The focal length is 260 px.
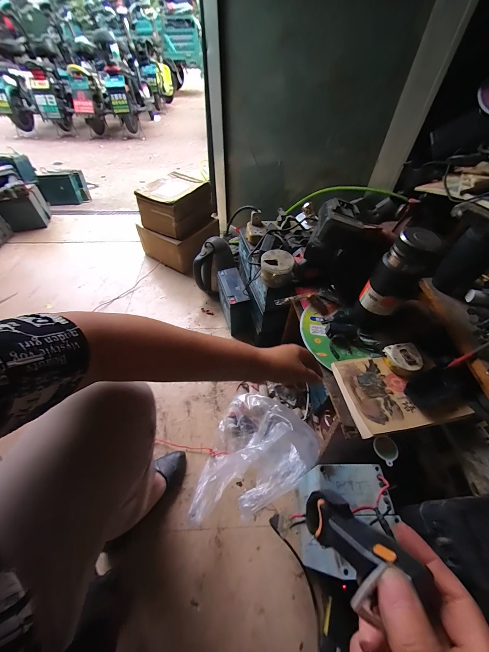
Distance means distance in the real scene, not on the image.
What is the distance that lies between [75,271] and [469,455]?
5.055 feet

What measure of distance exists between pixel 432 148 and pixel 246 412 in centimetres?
78.1

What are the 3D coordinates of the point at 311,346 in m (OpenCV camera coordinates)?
(0.151, 0.046, 0.577)

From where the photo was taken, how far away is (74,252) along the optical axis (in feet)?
4.319

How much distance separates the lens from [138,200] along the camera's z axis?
39.70 inches

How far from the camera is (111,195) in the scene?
177.5cm

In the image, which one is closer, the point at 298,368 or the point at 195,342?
the point at 195,342

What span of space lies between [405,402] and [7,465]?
23.84 inches

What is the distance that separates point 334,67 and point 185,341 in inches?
41.04

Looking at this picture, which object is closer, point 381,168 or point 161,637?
point 161,637

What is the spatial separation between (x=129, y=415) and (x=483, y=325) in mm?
647

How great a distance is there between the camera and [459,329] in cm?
51.4

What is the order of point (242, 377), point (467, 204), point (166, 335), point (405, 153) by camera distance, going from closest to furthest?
1. point (166, 335)
2. point (242, 377)
3. point (467, 204)
4. point (405, 153)

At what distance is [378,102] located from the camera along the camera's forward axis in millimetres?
747

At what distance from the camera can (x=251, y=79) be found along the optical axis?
35.71 inches

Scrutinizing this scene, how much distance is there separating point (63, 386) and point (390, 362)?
550mm

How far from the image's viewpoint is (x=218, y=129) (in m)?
1.123

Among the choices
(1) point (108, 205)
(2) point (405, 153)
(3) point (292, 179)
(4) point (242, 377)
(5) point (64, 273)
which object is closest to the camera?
(4) point (242, 377)

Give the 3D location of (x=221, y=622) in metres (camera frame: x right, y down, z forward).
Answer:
(-0.046, 0.592, 0.510)

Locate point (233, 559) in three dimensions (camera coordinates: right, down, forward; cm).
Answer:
(-2.5, 52.1, 57.2)

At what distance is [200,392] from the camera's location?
2.692 feet

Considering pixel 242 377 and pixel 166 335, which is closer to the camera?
pixel 166 335

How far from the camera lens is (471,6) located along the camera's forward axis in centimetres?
46.0
